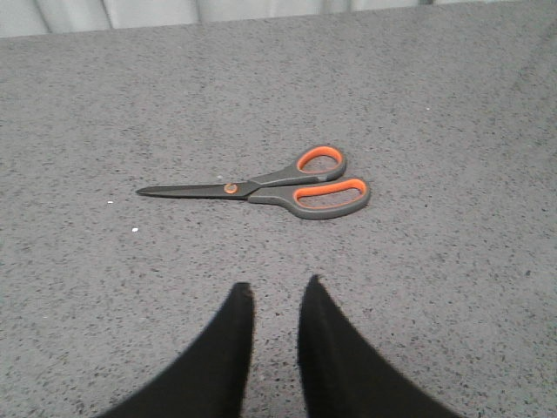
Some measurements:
Point (410, 172) lies at roughly 399 mm from the camera.
Relative to the camera, the whole scissors seen at (271, 186) sits at a depth of 375 mm.
The actual distance between point (278, 109) and the whole scissors seen at (271, 186) is close to 109 mm.
Point (278, 109) sits 447 mm from the camera.
distance from point (58, 186) to point (231, 104) is roughly 181 mm
The distance from point (61, 51) to point (410, 172) is 407 mm.
